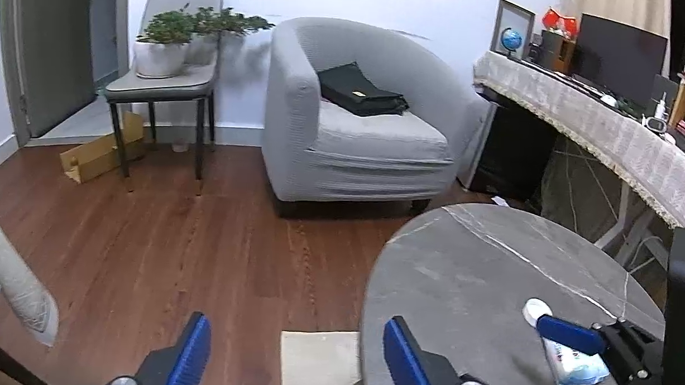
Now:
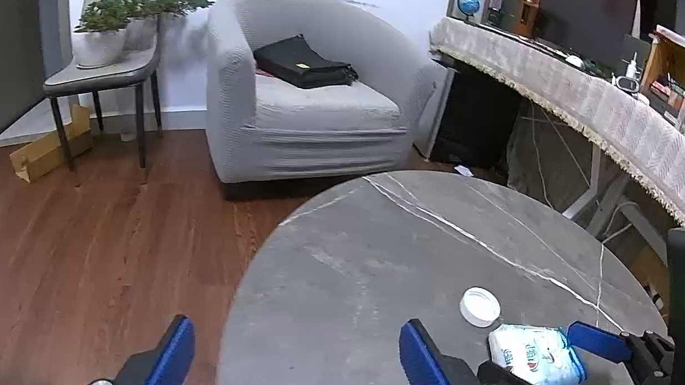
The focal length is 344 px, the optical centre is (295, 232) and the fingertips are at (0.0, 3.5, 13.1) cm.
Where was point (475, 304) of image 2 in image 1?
[534, 311]
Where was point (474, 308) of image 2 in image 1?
[534, 314]
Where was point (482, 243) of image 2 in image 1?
[536, 266]
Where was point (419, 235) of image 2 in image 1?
[489, 258]
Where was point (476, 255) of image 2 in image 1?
[532, 276]
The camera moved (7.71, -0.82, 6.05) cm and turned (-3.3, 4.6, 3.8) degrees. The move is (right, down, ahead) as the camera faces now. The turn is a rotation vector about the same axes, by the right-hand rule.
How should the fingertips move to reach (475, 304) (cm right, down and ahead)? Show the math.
Match in image 1: (534, 311)
Lens distortion: too large to triangulate
Depth by eye: about 22.3 cm
Right of the camera: about 13.1 cm
Down from the camera: about 5.3 cm
From the fingertips = (right, down, depth) - fingertips = (13.1, 5.3, 22.3) - (0.0, 3.5, 13.1) = (13.1, 1.8, 9.2) cm
If I closed now, would that point be between the fingertips? no
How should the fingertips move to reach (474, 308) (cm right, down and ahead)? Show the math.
Match in image 1: (534, 314)
Lens distortion: too large to triangulate
Depth by eye: about 22.1 cm
Right of the camera: about 13.0 cm
Down from the camera: about 5.5 cm
From the fingertips = (right, down, depth) - fingertips = (13.0, 5.5, 22.1) - (0.0, 3.5, 13.1) = (13.0, 2.0, 9.0) cm
If I closed now, would that point be between the fingertips? no
